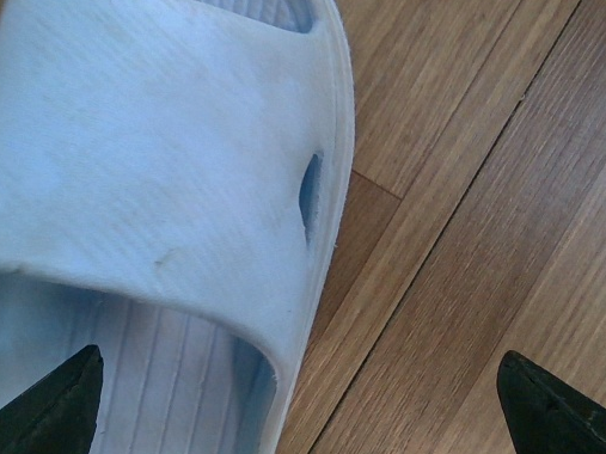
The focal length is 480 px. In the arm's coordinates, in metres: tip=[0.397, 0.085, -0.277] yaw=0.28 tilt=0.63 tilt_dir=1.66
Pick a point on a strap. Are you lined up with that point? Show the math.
Strap: at (141, 142)
Spot straight below the gripper: (290, 358)
Error right in the picture ≈ -0.034 m
Error up in the picture ≈ 0.042 m
Picture right, in the arm's axes = (cos(yaw), sin(yaw)) = (cos(0.28), sin(0.28)) = (0.961, 0.276)
Picture up, in the arm's axes = (-sin(yaw), cos(yaw)) = (-0.276, 0.961)
Move = error right * picture right + error up * picture up = -0.034 * (0.961, 0.276) + 0.042 * (-0.276, 0.961) = (-0.044, 0.031) m
Goal = tip + move = (0.397, 0.085) + (-0.044, 0.031) = (0.353, 0.116) m
Distance to move = sqrt((-0.044)^2 + 0.031^2) = 0.054 m
Lined up (within 0.02 m)? 0.054 >= 0.02, so no
